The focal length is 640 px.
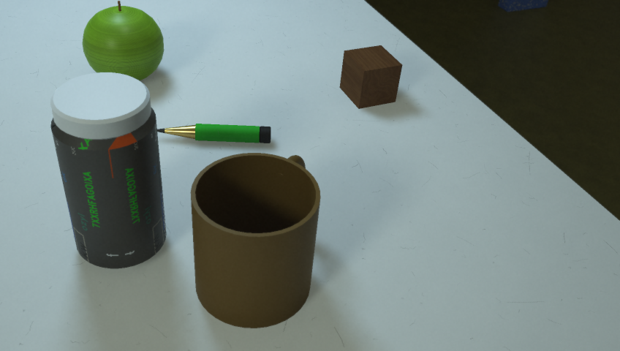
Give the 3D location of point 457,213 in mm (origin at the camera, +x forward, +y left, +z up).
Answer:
(554, -128, -33)

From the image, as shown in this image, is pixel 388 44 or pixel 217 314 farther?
pixel 388 44

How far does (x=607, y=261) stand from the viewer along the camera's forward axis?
1.712 feet

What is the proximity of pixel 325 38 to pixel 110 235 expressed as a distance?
44.0 cm

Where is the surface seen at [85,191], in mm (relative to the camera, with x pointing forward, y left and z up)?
(422, 148, -10)

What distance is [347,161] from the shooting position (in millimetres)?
601

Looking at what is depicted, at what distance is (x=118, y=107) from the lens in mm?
403

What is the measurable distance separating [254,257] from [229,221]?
0.090 m

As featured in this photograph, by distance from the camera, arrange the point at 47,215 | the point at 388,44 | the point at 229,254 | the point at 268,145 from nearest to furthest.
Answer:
1. the point at 229,254
2. the point at 47,215
3. the point at 268,145
4. the point at 388,44

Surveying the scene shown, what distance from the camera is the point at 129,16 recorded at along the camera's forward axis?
0.638 metres

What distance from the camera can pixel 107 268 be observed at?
467mm

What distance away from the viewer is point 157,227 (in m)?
0.471

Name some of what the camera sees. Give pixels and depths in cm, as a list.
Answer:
- jar [110,167]: 41.0 cm
- marker [222,132]: 59.9 cm
- mug [254,262]: 40.2 cm
- cube [370,76]: 65.3 cm

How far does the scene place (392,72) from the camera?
26.12 inches

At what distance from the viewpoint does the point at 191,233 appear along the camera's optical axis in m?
0.510

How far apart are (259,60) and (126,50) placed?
6.50 inches

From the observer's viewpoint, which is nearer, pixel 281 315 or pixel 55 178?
pixel 281 315

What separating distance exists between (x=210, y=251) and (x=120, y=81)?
130mm
